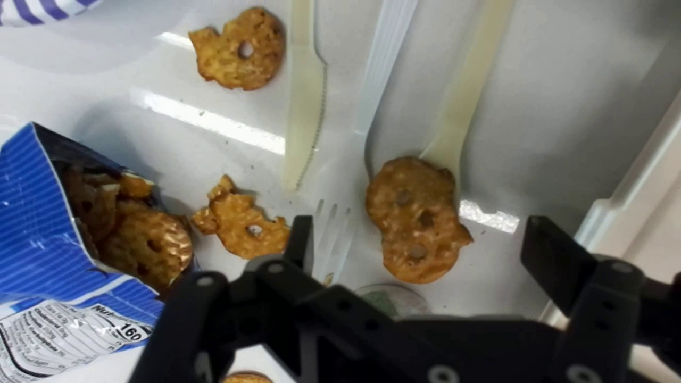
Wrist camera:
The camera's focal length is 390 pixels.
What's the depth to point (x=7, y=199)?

15.5 cm.

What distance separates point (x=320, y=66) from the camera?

17.4 cm.

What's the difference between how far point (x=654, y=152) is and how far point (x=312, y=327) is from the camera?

8.1 cm.

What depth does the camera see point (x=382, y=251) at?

18.4 cm.

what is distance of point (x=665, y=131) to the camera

16.9 cm.

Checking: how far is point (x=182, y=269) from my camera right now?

19.3 cm.

